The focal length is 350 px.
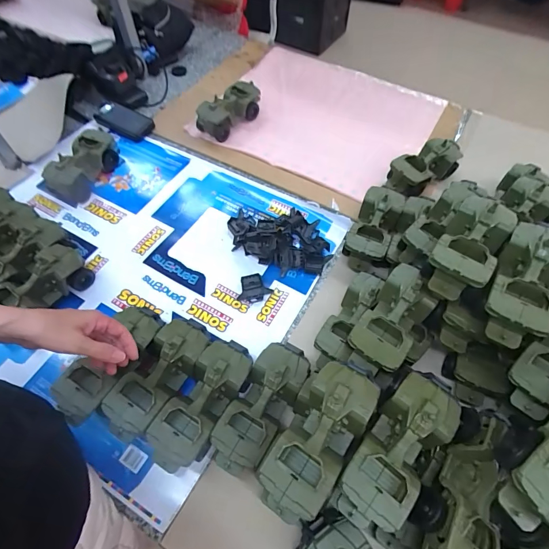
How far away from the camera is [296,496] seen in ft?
1.274

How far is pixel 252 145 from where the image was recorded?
88.9 cm

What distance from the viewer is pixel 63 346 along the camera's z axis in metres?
0.400

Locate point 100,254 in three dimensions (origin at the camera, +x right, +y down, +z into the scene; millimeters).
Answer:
(-349, -41, 713)

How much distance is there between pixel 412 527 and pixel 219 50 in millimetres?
1240

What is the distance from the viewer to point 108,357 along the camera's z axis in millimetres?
430

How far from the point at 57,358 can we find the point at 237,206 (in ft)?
1.484

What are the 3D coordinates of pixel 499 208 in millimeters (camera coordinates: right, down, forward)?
(324, -95, 511)

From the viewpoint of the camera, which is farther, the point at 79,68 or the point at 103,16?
the point at 103,16

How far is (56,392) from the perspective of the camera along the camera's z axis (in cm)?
50.6

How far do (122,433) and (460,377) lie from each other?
1.670 ft

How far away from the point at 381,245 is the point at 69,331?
0.516m

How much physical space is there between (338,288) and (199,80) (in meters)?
0.744

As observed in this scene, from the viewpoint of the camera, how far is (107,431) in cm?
54.5

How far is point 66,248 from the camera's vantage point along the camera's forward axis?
2.096 ft

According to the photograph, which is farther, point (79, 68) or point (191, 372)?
point (79, 68)

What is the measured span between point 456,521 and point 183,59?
1235 millimetres

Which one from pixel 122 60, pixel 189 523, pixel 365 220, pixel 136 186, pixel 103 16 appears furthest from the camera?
pixel 103 16

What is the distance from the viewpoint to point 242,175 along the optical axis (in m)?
0.827

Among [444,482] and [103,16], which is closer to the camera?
[444,482]

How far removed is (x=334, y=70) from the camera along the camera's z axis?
3.350 feet

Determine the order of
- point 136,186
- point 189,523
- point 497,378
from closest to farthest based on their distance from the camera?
point 189,523 < point 497,378 < point 136,186

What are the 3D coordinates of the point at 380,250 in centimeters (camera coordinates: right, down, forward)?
(19.5, -4.5, 65.6)
